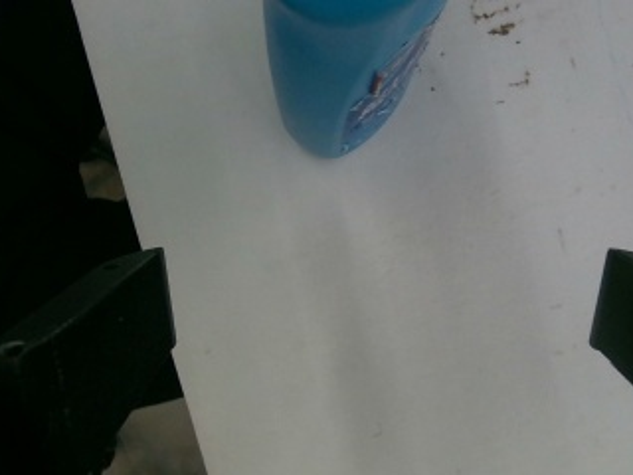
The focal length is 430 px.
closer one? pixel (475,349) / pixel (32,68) pixel (475,349)
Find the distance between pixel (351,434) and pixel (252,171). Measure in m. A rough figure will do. 0.16 metres
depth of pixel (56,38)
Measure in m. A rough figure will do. 0.38 metres
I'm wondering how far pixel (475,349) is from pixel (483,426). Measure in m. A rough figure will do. 0.05 metres
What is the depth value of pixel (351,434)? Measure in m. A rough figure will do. 0.25 metres
